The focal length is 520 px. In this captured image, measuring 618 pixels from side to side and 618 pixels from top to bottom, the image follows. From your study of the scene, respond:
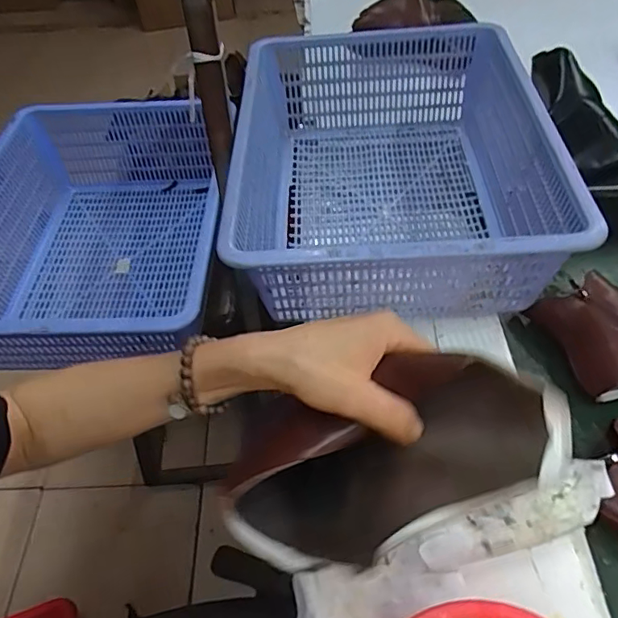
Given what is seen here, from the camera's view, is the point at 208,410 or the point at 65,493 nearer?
the point at 208,410

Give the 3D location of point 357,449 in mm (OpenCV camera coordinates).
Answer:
(35, 102, 379)

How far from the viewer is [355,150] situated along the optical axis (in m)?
0.845

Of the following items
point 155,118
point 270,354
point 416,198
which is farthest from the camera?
point 155,118

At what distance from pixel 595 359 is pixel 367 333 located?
1.251ft

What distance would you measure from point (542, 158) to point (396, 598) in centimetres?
47.9

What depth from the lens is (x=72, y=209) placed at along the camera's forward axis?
35.28 inches

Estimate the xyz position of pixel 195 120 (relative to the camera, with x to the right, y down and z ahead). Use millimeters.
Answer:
(-191, -318, 875)

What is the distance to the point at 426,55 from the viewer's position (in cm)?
79.1

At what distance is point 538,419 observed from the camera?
332mm

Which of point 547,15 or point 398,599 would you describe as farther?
point 547,15

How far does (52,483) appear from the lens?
129.6cm

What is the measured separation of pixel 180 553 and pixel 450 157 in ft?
3.405

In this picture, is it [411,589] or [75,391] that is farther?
[411,589]

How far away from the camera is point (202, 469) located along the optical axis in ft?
4.203

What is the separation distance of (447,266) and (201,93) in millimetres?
346

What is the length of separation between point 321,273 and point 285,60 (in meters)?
0.424

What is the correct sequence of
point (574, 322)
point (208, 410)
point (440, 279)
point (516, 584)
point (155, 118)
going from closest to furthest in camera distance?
point (208, 410) → point (516, 584) → point (440, 279) → point (574, 322) → point (155, 118)

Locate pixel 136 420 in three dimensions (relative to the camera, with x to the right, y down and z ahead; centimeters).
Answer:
(-12.9, 8.3, 38.9)

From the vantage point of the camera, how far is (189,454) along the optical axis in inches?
50.92

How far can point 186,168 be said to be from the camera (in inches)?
37.03

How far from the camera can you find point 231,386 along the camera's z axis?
0.368m

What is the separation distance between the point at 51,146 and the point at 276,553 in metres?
0.839
